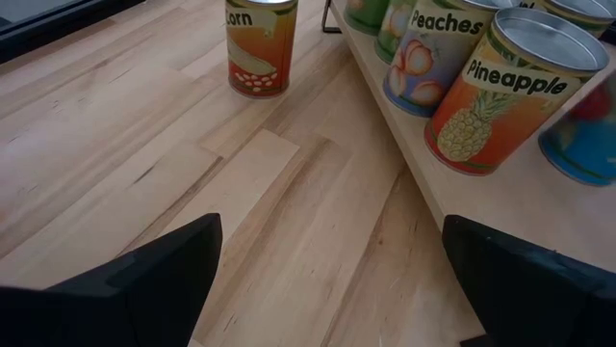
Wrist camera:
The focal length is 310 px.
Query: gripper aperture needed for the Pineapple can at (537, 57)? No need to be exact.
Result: 7 centimeters
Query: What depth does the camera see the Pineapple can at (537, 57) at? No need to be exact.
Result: 17 centimeters
